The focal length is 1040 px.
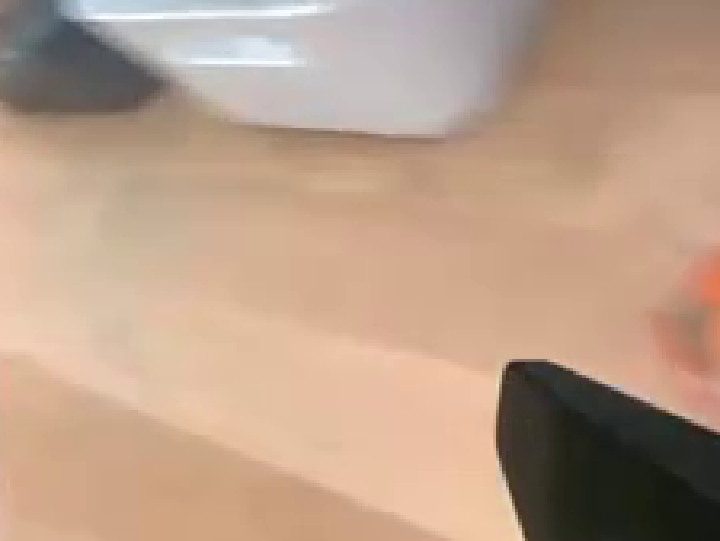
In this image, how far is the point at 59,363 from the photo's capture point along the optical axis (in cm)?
39.9

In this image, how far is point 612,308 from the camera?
297mm

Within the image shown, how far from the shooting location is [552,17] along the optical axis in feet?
1.15

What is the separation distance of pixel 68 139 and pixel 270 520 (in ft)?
0.74

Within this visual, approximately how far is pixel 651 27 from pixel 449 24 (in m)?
0.06

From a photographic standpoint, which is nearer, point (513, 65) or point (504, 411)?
point (504, 411)

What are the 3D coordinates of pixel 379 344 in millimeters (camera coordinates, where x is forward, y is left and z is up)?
(328, -4, -22)

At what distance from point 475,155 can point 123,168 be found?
0.17 metres

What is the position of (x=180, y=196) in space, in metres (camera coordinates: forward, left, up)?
(0.406, 0.072, 0.029)

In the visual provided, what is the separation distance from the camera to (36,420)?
15.38 inches

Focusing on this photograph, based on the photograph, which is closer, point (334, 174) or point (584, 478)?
point (584, 478)

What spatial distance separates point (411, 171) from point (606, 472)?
26.5 centimetres

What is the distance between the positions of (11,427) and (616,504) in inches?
13.69

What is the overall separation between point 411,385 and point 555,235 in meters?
0.06

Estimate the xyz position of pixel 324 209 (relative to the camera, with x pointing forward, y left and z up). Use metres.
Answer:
(0.365, 0.014, 0.021)

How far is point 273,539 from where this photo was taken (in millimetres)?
316

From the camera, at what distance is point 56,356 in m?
0.40

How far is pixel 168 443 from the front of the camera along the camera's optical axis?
353mm

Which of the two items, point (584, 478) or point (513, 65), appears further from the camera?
point (513, 65)

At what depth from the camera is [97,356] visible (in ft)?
1.28

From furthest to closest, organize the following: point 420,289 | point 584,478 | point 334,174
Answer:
point 334,174 → point 420,289 → point 584,478

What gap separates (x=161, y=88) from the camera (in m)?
0.44

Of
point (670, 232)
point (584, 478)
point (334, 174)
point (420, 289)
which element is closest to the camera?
point (584, 478)
